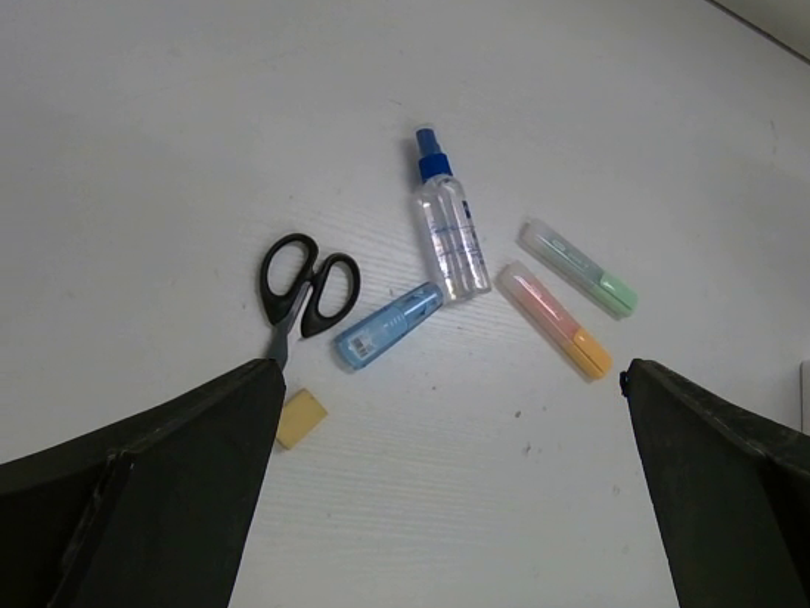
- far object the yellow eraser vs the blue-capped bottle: The blue-capped bottle.
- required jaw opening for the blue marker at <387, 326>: 1.0 inches.
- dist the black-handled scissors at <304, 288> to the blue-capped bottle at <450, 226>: 4.3 inches.
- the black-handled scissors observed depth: 14.6 inches.
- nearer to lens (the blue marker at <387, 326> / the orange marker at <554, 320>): The blue marker.
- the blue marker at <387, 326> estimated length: 3.4 inches.
